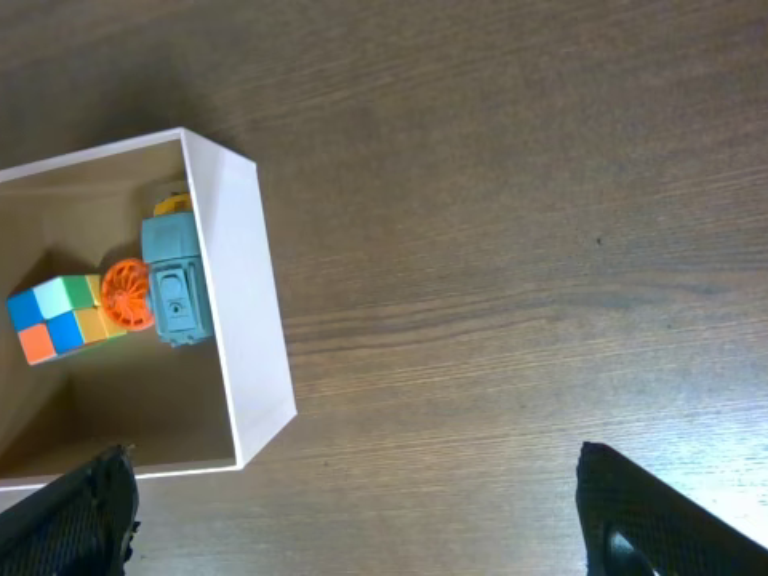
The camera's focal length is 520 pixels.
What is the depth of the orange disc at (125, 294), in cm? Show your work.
Real size ≈ 5.1 cm
Edge pixels: (122, 261), (130, 330)
Apparent size = √((130 − 122)² + (330 − 261)²) = 69 px
Distance from the camera = focal length × real size ÷ apparent size = 520 × 5.1 ÷ 69 = 38.4 cm
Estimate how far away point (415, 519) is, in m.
0.365
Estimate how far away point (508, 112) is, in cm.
34.0
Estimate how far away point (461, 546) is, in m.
0.360
